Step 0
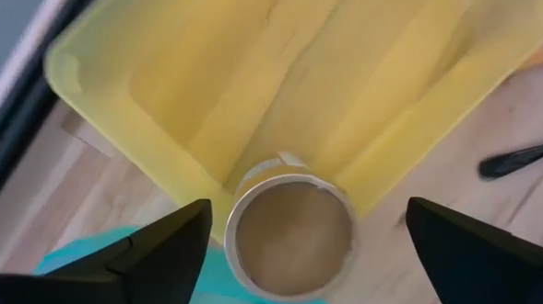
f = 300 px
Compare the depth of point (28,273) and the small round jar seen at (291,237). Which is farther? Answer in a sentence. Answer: It's point (28,273).
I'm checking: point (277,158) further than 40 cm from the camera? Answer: No
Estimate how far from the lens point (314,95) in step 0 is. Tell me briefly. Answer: About 23.3 cm.
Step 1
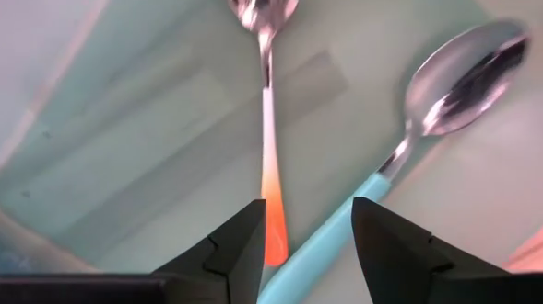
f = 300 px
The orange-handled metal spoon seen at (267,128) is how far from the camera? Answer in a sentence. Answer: It's roughly 15.0 cm from the lens.
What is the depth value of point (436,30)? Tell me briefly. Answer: Depth: 13.9 cm.
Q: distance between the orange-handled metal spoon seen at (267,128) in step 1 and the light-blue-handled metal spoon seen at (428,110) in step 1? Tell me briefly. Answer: approx 7.7 cm
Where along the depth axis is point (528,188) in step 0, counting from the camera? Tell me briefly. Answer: Somewhere near 24.7 cm.
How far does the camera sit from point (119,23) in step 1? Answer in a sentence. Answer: Its depth is about 14.1 cm.
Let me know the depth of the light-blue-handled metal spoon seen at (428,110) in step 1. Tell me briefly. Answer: Looks like 13.7 cm.
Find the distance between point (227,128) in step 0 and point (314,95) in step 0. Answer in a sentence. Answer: The distance is about 7.3 cm.
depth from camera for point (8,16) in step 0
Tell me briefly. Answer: Maybe 21.9 cm.
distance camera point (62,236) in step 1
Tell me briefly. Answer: 16.7 cm or so.
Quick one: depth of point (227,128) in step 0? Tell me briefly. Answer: 23.3 cm, roughly.
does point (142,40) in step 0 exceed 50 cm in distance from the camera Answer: No
